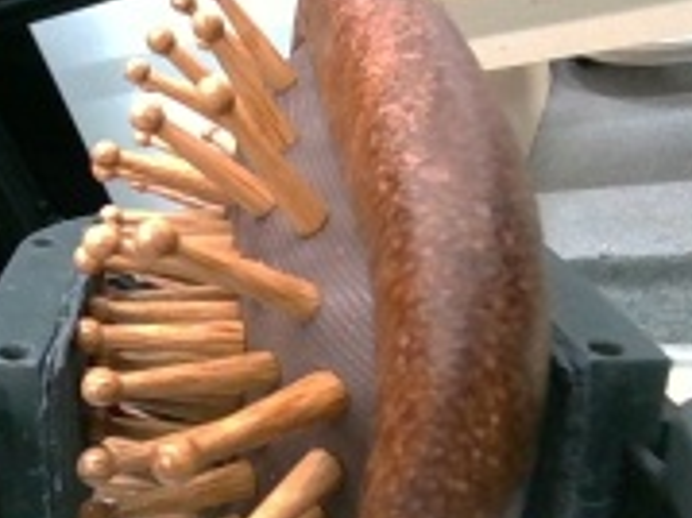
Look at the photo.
Operator: Is point column 423, row 168 more in the foreground than point column 102, row 90?
Robot: yes
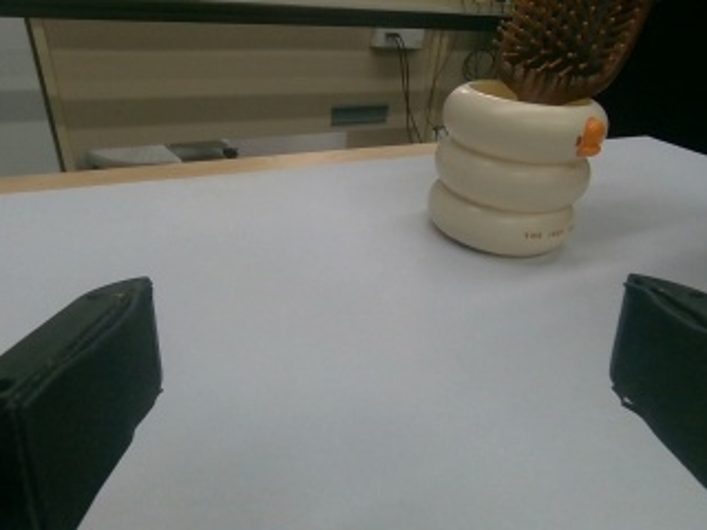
Operator: Is point column 398, row 89 more in the foreground than point column 641, row 120?
Robot: no
